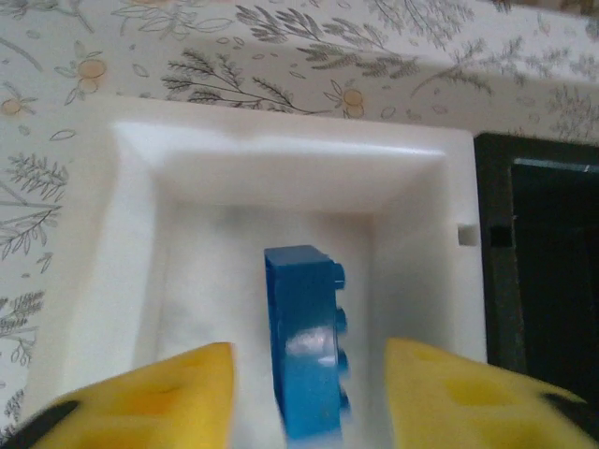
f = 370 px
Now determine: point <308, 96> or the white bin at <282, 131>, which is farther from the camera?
point <308, 96>
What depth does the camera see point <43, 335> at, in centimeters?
9.1
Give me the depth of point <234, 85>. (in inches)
7.7
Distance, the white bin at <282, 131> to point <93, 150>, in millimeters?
54
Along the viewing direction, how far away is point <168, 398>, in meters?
0.067
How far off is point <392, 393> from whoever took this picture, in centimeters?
8.8
